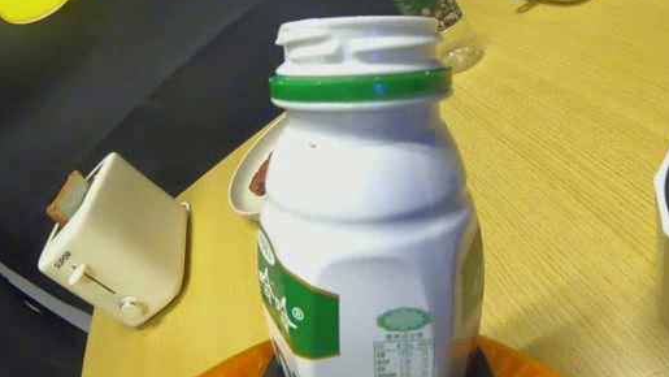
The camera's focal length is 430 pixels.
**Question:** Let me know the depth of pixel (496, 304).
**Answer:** Approx. 23.4 cm

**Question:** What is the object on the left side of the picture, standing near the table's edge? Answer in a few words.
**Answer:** A cream toaster

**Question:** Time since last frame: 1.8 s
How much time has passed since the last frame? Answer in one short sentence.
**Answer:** It has been 1.8 seconds since the last frame.

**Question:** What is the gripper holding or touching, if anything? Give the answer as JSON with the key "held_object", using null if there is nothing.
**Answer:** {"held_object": "white plastic bottle"}

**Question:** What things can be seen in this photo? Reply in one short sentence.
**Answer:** There is a white plastic bottle, a cream toaster with bread in it, a white plate with food and a clear bottle on a wooden table.

